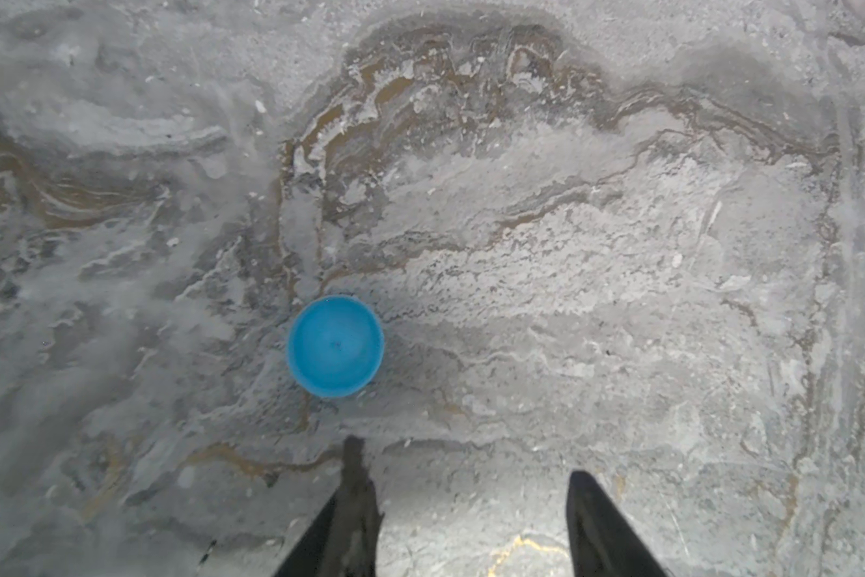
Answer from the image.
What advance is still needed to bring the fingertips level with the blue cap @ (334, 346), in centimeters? That'd be 3.7cm.
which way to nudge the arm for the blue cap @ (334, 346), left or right My answer: left.
